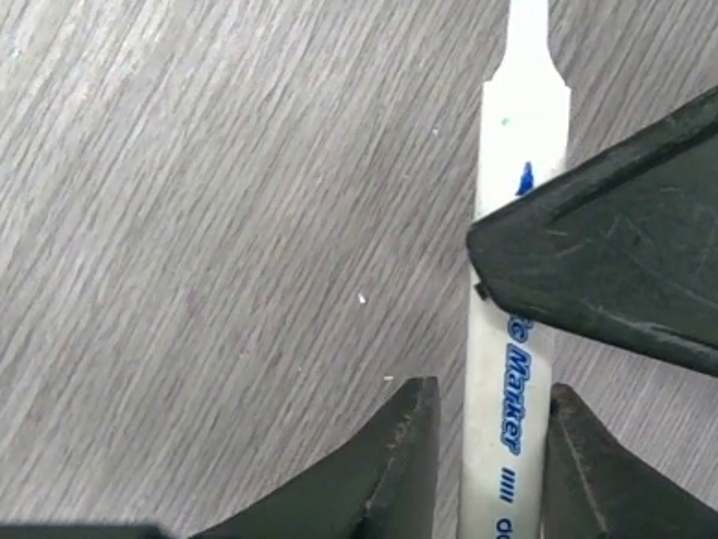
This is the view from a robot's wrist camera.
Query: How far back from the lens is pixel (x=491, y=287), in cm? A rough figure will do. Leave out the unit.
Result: 11
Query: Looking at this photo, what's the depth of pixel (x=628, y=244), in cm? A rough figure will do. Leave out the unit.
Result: 10
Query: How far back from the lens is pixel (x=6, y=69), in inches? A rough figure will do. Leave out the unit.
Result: 8
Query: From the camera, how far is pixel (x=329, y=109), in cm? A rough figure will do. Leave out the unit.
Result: 21
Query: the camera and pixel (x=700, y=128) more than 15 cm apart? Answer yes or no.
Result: No.
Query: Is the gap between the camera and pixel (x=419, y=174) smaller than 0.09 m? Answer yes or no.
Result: No.
